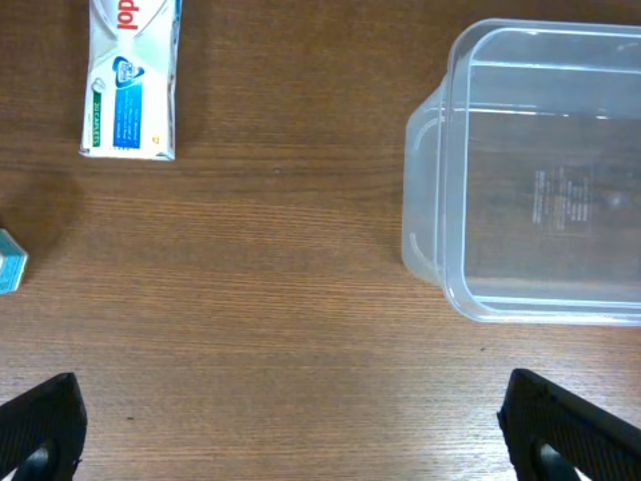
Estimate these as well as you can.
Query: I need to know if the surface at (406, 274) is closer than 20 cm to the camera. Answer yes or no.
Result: no
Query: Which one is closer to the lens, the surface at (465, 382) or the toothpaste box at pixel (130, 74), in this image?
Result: toothpaste box at pixel (130, 74)
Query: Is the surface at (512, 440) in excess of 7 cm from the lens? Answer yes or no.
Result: yes
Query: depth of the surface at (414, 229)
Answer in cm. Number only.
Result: 28.6
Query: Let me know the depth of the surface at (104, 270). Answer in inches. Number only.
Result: 10.5
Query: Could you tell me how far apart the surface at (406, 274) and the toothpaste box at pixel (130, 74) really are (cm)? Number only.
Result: 20.7
